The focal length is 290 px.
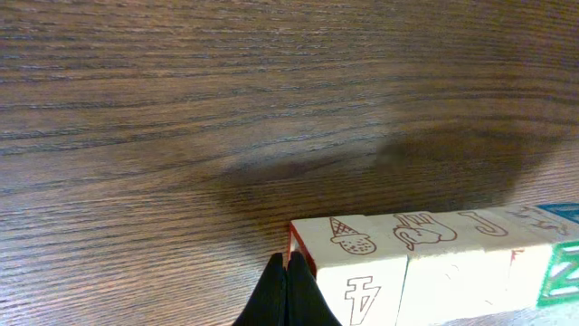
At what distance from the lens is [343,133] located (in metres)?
0.11

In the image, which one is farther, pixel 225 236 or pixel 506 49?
pixel 506 49

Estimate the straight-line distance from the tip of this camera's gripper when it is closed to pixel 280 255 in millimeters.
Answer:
8

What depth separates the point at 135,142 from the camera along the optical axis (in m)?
0.09

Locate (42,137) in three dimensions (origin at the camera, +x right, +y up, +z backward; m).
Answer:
(-0.065, 0.007, -0.076)

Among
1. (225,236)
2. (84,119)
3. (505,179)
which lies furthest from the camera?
(505,179)

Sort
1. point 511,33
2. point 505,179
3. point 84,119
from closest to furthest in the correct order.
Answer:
point 84,119 → point 511,33 → point 505,179

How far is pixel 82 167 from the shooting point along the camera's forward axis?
81mm

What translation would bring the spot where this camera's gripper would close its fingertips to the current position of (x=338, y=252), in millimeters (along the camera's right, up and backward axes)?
(16, 6, 3)

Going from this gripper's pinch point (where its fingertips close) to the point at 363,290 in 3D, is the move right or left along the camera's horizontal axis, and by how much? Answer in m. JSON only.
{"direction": "right", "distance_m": 0.023}

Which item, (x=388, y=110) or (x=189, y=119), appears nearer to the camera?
(x=189, y=119)

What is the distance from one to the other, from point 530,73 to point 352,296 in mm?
143

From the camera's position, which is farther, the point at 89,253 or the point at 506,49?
the point at 506,49

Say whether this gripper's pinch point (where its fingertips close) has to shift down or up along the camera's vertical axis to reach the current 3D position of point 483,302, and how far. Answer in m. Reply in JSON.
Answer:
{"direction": "down", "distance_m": 0.017}

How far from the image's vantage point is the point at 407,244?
100mm

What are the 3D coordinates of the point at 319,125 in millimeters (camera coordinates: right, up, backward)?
(11, 14, -106)

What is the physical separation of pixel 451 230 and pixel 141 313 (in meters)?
0.12

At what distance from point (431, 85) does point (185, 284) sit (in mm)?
123

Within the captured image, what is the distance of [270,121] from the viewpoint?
0.325 ft

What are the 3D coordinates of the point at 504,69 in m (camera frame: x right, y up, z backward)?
(0.101, 0.044, -0.137)

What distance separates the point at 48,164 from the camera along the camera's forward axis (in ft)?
0.26

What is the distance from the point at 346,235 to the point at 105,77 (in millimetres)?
88

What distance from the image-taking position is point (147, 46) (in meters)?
0.08

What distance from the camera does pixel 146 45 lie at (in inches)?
3.13

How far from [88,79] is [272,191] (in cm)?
6.4

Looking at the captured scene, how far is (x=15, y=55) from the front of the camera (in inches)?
2.75

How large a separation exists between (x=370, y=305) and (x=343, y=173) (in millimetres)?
48
